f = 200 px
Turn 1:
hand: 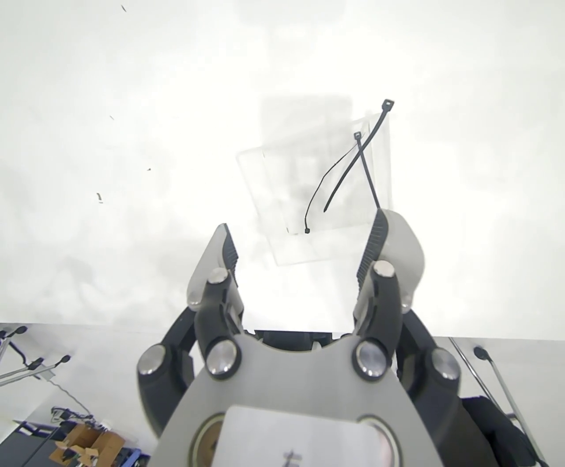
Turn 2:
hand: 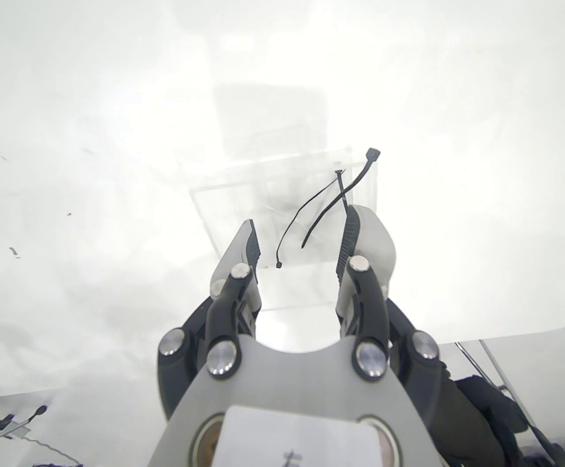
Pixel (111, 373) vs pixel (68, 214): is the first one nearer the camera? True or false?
false
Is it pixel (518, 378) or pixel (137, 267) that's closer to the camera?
pixel (137, 267)
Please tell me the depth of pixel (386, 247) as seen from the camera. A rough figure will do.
about 93mm
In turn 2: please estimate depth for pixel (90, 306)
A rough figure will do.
about 207mm
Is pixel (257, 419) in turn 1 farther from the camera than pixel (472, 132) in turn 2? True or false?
false
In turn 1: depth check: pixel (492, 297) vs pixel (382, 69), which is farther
pixel (492, 297)
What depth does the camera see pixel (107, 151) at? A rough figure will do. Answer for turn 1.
about 185mm
